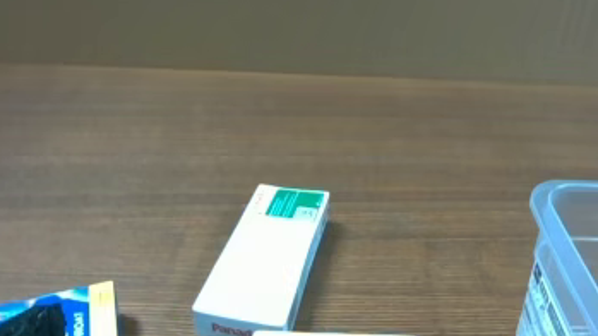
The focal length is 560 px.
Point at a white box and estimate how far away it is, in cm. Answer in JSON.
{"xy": [252, 292], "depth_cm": 30.0}
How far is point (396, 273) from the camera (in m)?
0.35
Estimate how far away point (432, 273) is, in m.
0.36
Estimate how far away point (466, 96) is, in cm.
59.6
